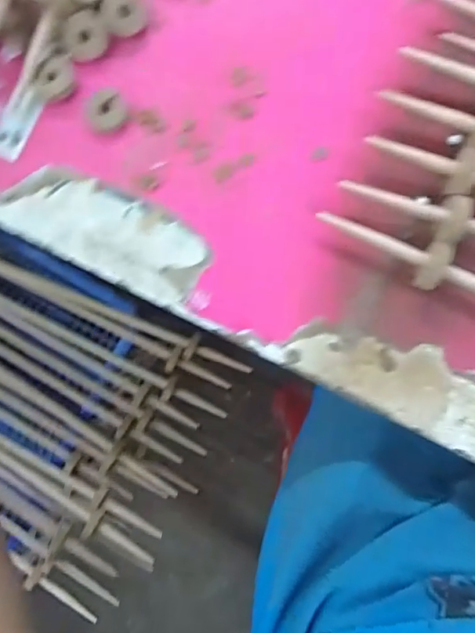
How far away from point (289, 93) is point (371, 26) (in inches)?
3.23

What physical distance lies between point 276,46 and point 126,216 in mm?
181

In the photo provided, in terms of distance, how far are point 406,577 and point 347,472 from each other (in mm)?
91

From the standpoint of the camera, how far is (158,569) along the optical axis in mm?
1066

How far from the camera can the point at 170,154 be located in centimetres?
42.3

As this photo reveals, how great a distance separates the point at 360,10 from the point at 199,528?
2.988 feet

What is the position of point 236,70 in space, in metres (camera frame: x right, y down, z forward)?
(-0.001, -0.197, 0.422)

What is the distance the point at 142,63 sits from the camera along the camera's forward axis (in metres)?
0.418

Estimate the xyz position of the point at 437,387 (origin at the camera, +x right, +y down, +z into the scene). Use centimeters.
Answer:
(14.6, 5.0, 41.8)

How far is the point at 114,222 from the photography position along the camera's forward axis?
421 mm

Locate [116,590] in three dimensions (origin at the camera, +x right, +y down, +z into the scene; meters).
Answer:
(-0.234, 0.518, 1.071)

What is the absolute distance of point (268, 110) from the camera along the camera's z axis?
1.388 ft

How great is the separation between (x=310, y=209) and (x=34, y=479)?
19.38 inches

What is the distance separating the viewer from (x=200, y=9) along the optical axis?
419 mm

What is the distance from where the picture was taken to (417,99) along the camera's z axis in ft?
1.329

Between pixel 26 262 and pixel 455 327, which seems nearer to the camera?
pixel 455 327

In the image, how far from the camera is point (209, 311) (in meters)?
0.423

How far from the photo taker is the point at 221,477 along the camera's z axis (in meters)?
1.028

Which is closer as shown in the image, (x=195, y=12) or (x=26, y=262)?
(x=195, y=12)

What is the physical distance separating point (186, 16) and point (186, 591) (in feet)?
3.245

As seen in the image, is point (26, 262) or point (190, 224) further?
point (26, 262)
